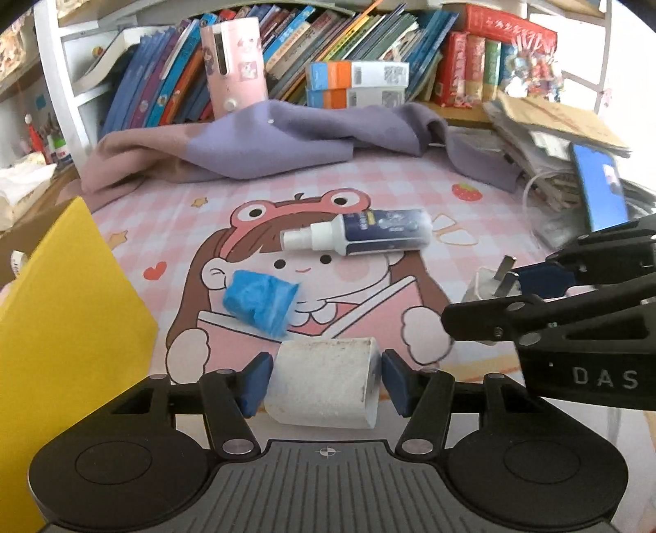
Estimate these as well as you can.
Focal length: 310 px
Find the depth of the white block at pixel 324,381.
Approximately 129 millimetres.
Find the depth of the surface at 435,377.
Approximately 93 millimetres.
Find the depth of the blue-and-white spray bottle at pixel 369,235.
Approximately 223 millimetres.
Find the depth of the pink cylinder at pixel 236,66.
Approximately 313 millimetres.
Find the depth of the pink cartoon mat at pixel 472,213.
Approximately 282 millimetres.
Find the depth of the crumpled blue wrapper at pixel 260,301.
Approximately 195 millimetres.
